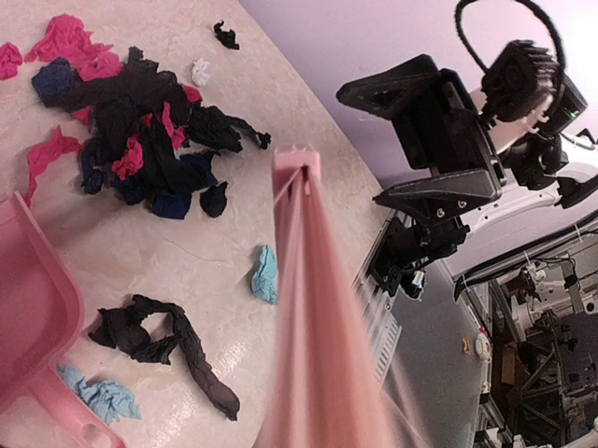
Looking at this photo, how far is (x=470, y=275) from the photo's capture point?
77.7 cm

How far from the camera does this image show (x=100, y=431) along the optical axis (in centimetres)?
18.1

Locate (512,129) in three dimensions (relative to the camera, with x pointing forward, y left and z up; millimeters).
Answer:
(189, -147, 66)

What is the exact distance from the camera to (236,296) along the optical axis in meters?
0.332

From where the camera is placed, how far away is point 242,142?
442 millimetres

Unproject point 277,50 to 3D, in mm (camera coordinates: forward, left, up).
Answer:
(650, 50, 377)

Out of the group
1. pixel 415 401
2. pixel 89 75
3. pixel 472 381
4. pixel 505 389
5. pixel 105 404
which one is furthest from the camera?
pixel 505 389

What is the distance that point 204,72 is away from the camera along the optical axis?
446 mm

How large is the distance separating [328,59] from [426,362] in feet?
2.194

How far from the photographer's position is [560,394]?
7.685 ft

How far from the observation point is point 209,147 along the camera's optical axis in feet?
1.281

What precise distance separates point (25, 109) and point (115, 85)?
3.96 inches

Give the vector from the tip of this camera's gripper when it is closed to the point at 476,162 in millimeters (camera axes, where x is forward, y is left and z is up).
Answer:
(104, -118, 92)

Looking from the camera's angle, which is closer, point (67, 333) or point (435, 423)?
point (67, 333)

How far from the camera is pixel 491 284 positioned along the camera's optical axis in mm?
1089

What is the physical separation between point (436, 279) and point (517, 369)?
2742 millimetres

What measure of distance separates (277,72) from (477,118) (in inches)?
19.40

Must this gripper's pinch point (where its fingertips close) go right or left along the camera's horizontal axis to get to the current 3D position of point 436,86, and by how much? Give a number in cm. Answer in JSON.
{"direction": "right", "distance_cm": 10.2}

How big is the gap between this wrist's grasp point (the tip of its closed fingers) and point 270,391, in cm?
24.6

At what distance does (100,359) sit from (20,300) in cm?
7.9

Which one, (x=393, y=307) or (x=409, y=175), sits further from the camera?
(x=409, y=175)

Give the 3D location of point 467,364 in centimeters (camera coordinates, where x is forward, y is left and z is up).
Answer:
(67.1, -40.1, -33.6)

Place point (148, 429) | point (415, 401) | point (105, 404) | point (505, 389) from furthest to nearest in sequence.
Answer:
point (505, 389) → point (415, 401) → point (148, 429) → point (105, 404)

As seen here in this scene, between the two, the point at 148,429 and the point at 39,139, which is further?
the point at 39,139

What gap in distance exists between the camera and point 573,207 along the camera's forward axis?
57.7cm

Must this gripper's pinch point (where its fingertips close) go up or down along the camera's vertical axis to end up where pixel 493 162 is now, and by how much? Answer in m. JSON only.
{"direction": "up", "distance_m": 0.094}

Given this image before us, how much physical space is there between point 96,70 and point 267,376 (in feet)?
1.184
